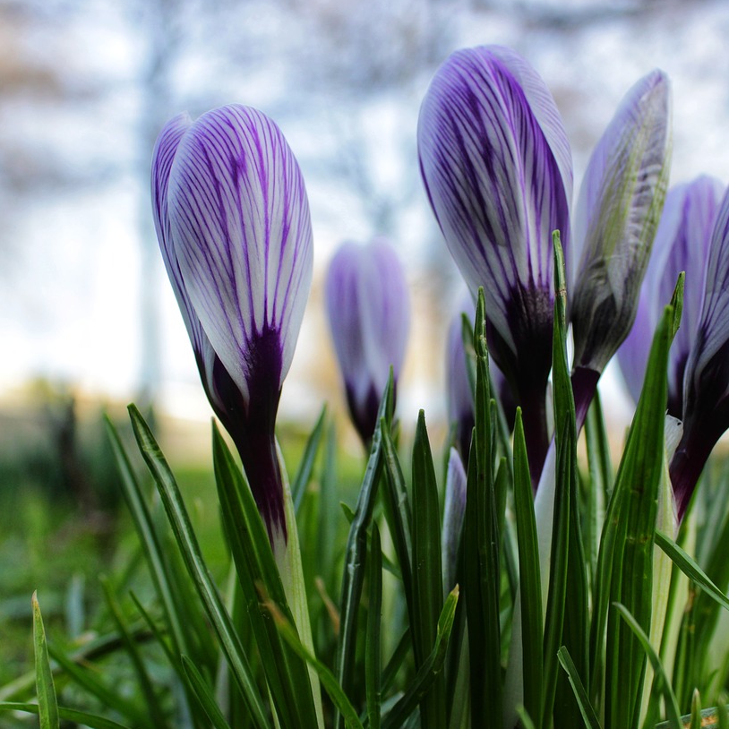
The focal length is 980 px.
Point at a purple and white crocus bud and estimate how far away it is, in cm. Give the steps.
Pixel: (501, 207)
Opposite edges: (476, 49), (538, 475)
Size in pixels = sqrt((538 - 476)**2 + (475 - 49)**2) = 430 px
True size ~ 5.4 cm
Depth = focal length * true size / size in pixels = 980 * 5.4 / 430 = 12.3 cm
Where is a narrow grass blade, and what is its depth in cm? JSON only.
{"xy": [566, 527], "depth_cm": 12.4}
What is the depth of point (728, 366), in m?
0.121
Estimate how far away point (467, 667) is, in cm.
13.5
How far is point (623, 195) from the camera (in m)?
0.123
